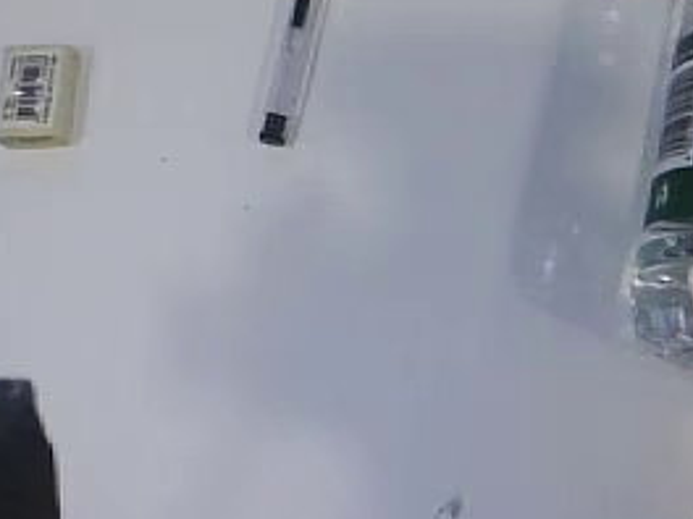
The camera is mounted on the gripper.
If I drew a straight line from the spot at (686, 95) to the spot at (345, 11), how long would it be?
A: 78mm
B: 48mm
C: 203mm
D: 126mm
D: 126mm
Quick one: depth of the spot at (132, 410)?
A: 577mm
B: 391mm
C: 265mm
B: 391mm
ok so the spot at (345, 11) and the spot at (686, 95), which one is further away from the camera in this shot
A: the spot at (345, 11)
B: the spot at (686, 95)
A: the spot at (345, 11)
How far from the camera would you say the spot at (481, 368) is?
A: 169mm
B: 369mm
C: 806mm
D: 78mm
B: 369mm
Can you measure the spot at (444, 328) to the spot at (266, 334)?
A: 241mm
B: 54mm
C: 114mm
B: 54mm
